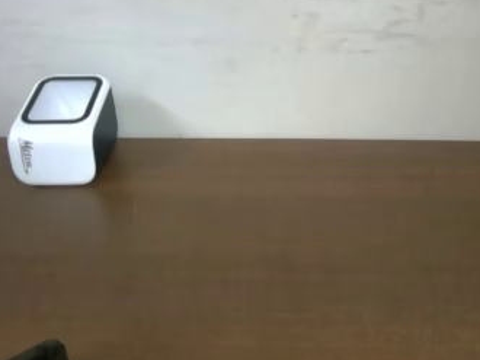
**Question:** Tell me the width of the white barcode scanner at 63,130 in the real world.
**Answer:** About 114 millimetres across.

